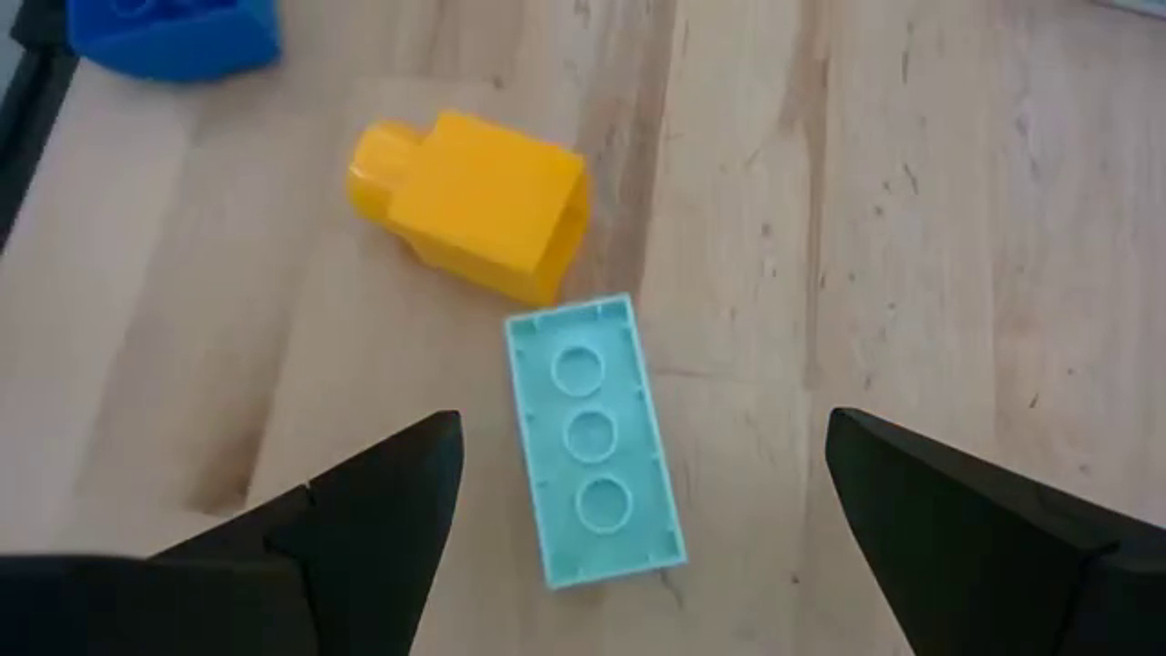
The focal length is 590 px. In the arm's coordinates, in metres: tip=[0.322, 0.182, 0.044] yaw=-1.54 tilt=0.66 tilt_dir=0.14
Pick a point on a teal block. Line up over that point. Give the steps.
Teal block: pixel (593, 443)
Where the gripper would land: (642, 444)
Offset right in the picture ≈ -0.011 m
Offset up in the picture ≈ 0.000 m
Picture right, in the arm's axes = (cos(yaw), sin(yaw)) = (cos(-1.54), sin(-1.54)) = (0.031, -1.000)
Picture up, in the arm's axes = (-sin(yaw), cos(yaw)) = (1.000, 0.031)
Move = offset right × picture right + offset up × picture up = -0.011 × (0.031, -1.000) + 0.000 × (1.000, 0.031) = (0.000, 0.011) m
New position = tip + move = (0.322, 0.182) + (0.000, 0.011) = (0.322, 0.193) m
Length of the move = √(0.000² + 0.011²) = 0.011 m
Already lined up (within 0.02 m)? 0.011 < 0.02, so yes
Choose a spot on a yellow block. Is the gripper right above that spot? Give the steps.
Yellow block: pixel (478, 206)
Where the gripper would land: (642, 444)
Offset right in the picture ≈ -0.034 m
Offset up in the picture ≈ 0.050 m
Picture right, in the arm's axes = (cos(yaw), sin(yaw)) = (cos(-1.54), sin(-1.54)) = (0.031, -1.000)
Picture up, in the arm's axes = (-sin(yaw), cos(yaw)) = (1.000, 0.031)
Move = offset right × picture right + offset up × picture up = -0.034 × (0.031, -1.000) + 0.050 × (1.000, 0.031) = (0.049, 0.036) m
New position = tip + move = (0.322, 0.182) + (0.049, 0.036) = (0.371, 0.218) m
Length of the move = √(0.049² + 0.036²) = 0.061 m
Lined up (within 0.02 m)? 0.061 ≥ 0.02, so no
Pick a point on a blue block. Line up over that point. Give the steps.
Blue block: pixel (173, 37)
Where the gripper would land: (642, 444)
Offset right in the picture ≈ -0.125 m
Offset up in the picture ≈ 0.109 m
Picture right, in the arm's axes = (cos(yaw), sin(yaw)) = (cos(-1.54), sin(-1.54)) = (0.031, -1.000)
Picture up, in the arm's axes = (-sin(yaw), cos(yaw)) = (1.000, 0.031)
Move = offset right × picture right + offset up × picture up = -0.125 × (0.031, -1.000) + 0.109 × (1.000, 0.031) = (0.105, 0.128) m
New position = tip + move = (0.322, 0.182) + (0.105, 0.128) = (0.427, 0.310) m
Length of the move = √(0.105² + 0.128²) = 0.166 m
Already lined up (within 0.02 m)? 0.166 ≥ 0.02, so no
